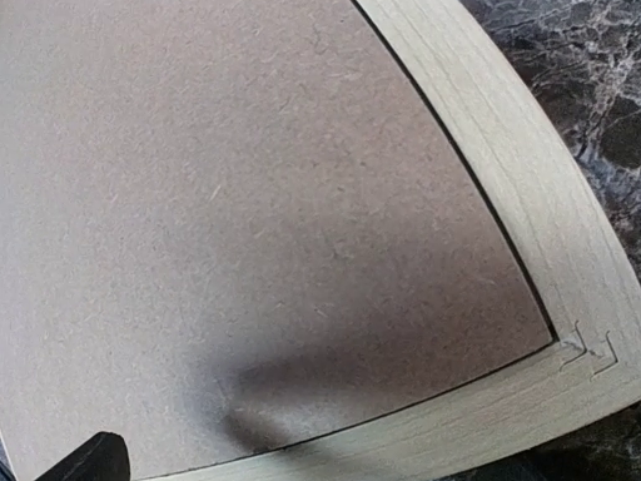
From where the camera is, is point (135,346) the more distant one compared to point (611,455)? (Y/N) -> Y
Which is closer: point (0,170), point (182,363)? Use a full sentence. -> Measured from the camera, the closer of point (0,170) and point (182,363) is point (182,363).
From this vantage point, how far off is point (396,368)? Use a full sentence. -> The distance between the lens and point (396,368) is 0.100 m.
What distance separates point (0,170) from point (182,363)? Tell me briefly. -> Straight-line distance, point (0,170) to point (182,363): 0.207 m.
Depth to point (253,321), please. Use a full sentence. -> The camera sees point (253,321) at a depth of 0.122 m.
